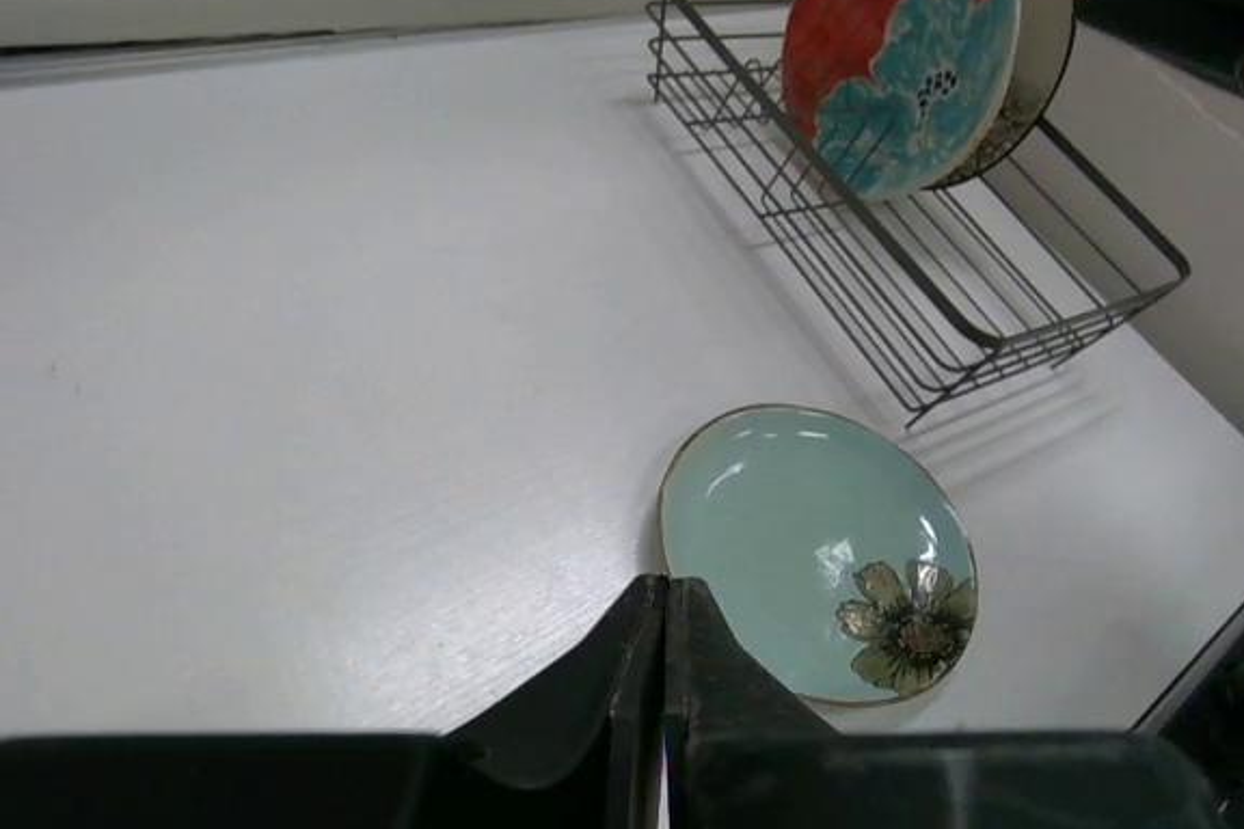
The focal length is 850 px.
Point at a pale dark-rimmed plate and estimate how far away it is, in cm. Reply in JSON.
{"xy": [1046, 55], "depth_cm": 60.9}
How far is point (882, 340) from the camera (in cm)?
63.1
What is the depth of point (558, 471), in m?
0.48
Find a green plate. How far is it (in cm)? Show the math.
Position in the image: (817, 551)
Opposite edges: (704, 428), (948, 673)
Span in pixels = sqrt((948 - 704)^2 + (673 - 428)^2) = 346 px
Actual span ≈ 19.8 cm
Distance from the camera = focal length * actual span / span in pixels = 850 * 19.8 / 346 = 48.6 cm
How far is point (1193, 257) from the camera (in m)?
0.75
